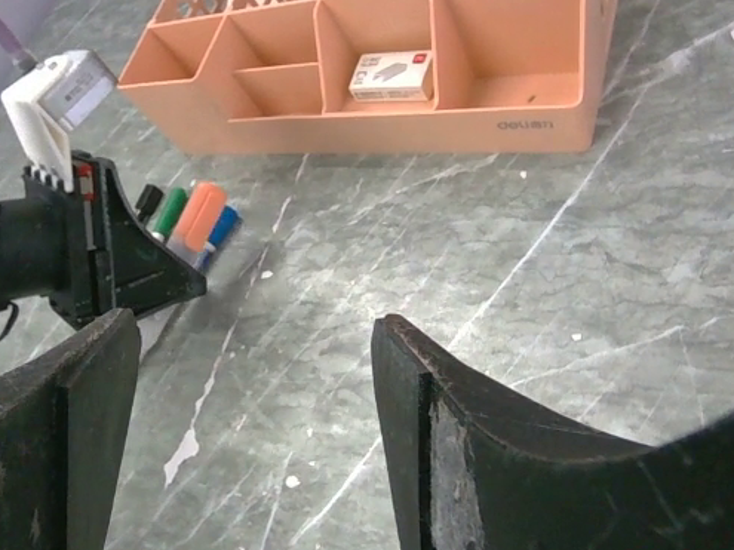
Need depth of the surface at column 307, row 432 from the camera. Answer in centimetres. 37.6 centimetres
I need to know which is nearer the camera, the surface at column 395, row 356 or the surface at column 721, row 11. the surface at column 395, row 356
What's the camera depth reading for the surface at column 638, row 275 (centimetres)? 34.8 centimetres
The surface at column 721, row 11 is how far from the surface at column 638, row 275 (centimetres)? 17.9 centimetres
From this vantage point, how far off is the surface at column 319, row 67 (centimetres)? 42.4 centimetres
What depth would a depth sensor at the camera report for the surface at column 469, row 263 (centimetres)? 38.7 centimetres
